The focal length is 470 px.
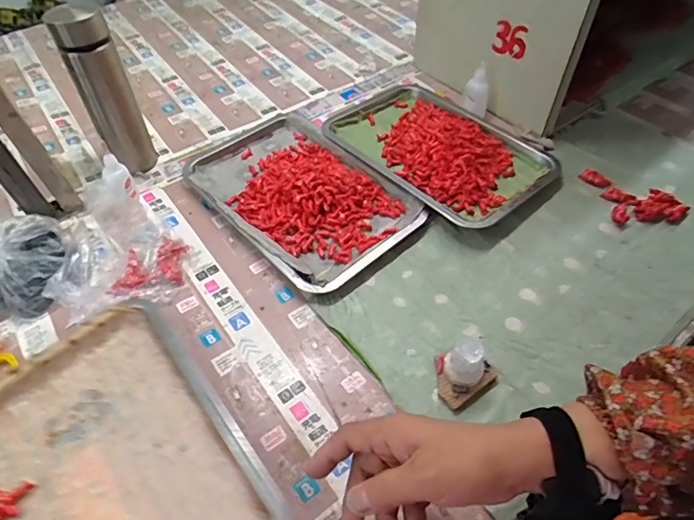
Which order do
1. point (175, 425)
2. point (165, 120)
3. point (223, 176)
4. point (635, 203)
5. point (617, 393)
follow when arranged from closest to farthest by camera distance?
point (617, 393), point (175, 425), point (635, 203), point (223, 176), point (165, 120)

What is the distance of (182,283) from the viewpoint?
0.555 meters

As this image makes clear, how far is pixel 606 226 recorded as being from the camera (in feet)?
1.932

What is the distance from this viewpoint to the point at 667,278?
21.42 inches

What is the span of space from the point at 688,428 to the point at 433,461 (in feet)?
0.523

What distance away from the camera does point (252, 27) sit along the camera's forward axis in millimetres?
923

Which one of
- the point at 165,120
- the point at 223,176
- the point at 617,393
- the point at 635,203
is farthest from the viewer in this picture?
the point at 165,120

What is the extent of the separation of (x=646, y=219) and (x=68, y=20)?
2.398 ft

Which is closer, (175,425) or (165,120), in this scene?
(175,425)

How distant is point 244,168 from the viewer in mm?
676

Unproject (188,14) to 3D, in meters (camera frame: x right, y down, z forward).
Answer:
(-0.322, -0.497, 0.958)

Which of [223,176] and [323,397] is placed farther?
[223,176]

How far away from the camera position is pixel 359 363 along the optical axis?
0.495m

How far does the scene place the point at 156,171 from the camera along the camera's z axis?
679mm

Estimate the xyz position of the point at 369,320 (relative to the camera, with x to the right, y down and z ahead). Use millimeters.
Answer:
(25, 67, 526)

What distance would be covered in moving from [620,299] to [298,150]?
1.498 ft

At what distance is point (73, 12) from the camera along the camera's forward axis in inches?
21.39

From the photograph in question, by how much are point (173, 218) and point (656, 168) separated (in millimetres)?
647

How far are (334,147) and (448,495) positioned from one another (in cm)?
49.1

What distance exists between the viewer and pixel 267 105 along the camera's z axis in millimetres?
770

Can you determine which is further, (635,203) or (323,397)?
(635,203)

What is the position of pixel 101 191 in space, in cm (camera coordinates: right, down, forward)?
(-28.8, -8.0, 55.3)

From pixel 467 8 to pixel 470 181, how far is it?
32.2cm
